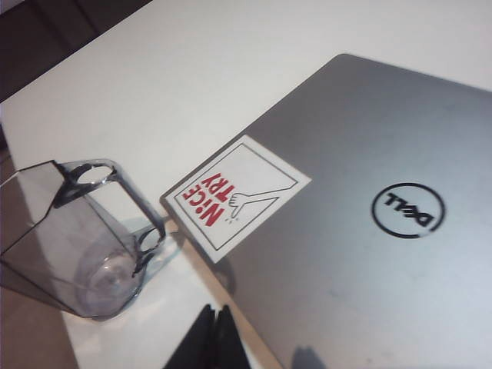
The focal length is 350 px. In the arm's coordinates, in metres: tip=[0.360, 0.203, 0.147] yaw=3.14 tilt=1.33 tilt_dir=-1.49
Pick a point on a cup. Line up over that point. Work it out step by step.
Cup: at (78, 246)
Going straight down, the gripper lands: below the picture
Offset right in the picture ≈ -0.129 m
Offset up in the picture ≈ 0.087 m
Picture right, in the arm's axes = (cos(yaw), sin(yaw)) = (cos(3.14), sin(3.14)) = (-1.000, 0.002)
Picture up, in the arm's axes = (-sin(yaw), cos(yaw)) = (-0.002, -1.000)
Move = offset right · picture right + offset up · picture up = -0.129 · (-1.000, 0.002) + 0.087 · (-0.002, -1.000) = (0.129, -0.087) m
Goal = tip + move = (0.360, 0.203) + (0.129, -0.087) = (0.489, 0.116) m
Length of the move = √(0.129² + (-0.087)²) = 0.156 m
Lined up already (within 0.02 m)? 0.156 ≥ 0.02, so no
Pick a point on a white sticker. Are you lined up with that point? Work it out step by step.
White sticker: at (234, 196)
Going straight down, the gripper lands: below the picture
Offset right in the picture ≈ -0.040 m
Offset up in the picture ≈ 0.142 m
Picture right, in the arm's axes = (cos(yaw), sin(yaw)) = (cos(3.14), sin(3.14)) = (-1.000, 0.002)
Picture up, in the arm's axes = (-sin(yaw), cos(yaw)) = (-0.002, -1.000)
Move = offset right · picture right + offset up · picture up = -0.040 · (-1.000, 0.002) + 0.142 · (-0.002, -1.000) = (0.040, -0.142) m
Goal = tip + move = (0.360, 0.203) + (0.040, -0.142) = (0.400, 0.061) m
Length of the move = √(0.040² + (-0.142)²) = 0.148 m
Lined up (within 0.02 m)? 0.148 ≥ 0.02, so no
